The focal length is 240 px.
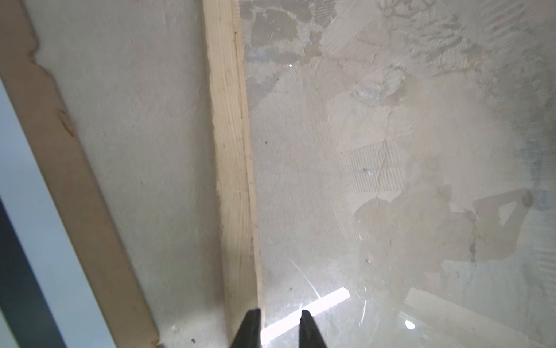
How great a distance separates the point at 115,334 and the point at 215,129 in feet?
0.328

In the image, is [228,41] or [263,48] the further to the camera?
[263,48]

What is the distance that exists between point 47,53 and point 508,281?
1.055ft

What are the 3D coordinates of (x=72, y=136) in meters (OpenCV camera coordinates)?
(-0.094, -0.016, 0.112)

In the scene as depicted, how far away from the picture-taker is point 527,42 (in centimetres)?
21.1

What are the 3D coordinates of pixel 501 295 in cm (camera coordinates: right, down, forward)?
(17.2, 8.8, 18.4)

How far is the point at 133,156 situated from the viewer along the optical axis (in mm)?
120

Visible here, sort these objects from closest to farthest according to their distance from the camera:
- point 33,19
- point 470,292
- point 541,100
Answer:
point 33,19 < point 470,292 < point 541,100

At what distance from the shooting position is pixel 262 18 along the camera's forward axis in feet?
0.475

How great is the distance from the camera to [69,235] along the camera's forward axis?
10.9cm

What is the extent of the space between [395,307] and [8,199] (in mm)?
211

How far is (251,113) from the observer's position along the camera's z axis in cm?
13.9

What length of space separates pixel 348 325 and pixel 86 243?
0.480 ft

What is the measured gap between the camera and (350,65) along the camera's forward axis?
0.160 meters

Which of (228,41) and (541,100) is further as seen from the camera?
(541,100)

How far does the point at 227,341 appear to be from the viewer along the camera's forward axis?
125 millimetres

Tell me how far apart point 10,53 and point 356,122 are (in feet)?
0.573

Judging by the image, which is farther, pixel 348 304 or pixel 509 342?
pixel 509 342

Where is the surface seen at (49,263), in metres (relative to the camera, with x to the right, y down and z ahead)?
(-0.100, 0.037, 0.106)

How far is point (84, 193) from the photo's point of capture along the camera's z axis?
11.2 cm

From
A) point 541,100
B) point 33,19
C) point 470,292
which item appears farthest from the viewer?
point 541,100

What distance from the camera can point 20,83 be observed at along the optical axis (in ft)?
0.357
